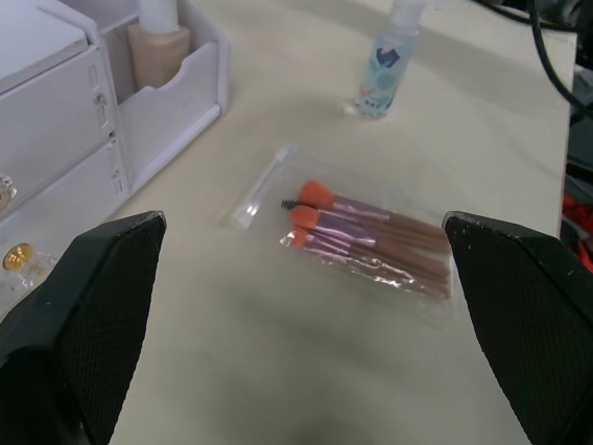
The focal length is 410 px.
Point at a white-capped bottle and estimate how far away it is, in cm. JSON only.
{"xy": [396, 42], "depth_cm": 31.3}
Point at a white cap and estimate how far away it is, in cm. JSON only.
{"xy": [409, 3], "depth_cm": 30.0}
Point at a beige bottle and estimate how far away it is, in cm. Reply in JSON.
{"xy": [159, 42], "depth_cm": 26.9}
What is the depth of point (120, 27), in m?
0.249
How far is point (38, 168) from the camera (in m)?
0.190
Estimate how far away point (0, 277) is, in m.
0.197
